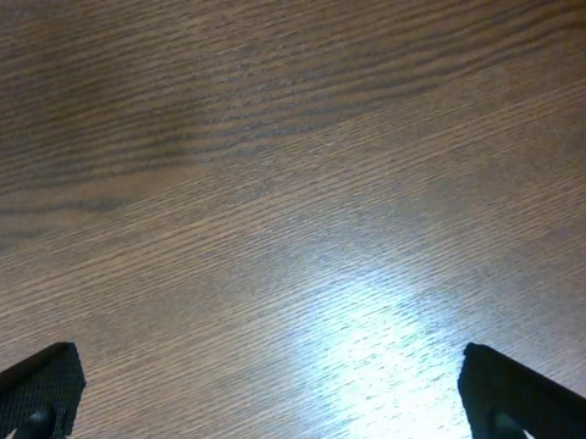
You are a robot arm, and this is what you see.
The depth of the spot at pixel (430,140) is 8 inches.
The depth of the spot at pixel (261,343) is 8 inches.
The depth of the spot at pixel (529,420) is 3 inches.
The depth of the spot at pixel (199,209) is 7 inches.
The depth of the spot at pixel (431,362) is 9 inches.
